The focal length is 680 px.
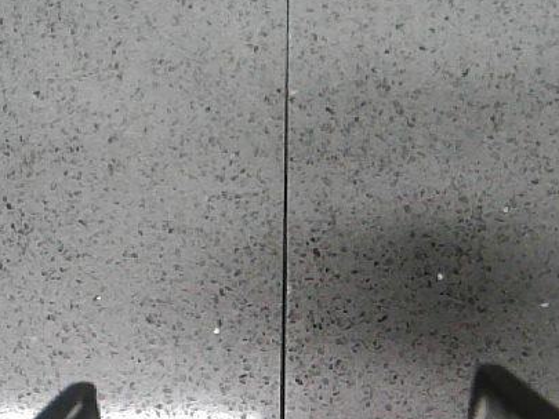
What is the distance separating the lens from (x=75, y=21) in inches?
12.22

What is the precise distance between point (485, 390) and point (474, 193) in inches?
8.06

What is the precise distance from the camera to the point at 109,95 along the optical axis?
305 millimetres

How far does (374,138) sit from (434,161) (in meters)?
0.03

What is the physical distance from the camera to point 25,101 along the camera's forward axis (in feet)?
1.00

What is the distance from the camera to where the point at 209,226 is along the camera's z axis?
0.973ft

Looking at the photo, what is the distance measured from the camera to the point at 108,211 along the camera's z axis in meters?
0.30

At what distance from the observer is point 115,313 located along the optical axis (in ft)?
0.95

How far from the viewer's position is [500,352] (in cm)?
28.9

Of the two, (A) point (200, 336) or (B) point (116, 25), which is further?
(B) point (116, 25)

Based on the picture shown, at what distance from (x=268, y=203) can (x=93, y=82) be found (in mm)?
95

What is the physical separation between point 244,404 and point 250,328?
0.105 ft

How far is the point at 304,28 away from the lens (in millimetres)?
310

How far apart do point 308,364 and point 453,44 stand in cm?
15.6

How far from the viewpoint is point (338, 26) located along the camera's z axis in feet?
1.02

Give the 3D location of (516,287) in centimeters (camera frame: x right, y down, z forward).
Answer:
(10.2, 3.4, 29.3)

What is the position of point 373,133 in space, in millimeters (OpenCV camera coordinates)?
(42, -34, 303)

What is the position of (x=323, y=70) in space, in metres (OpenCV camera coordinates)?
(0.020, -0.062, 0.307)

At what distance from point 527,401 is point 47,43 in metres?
0.27
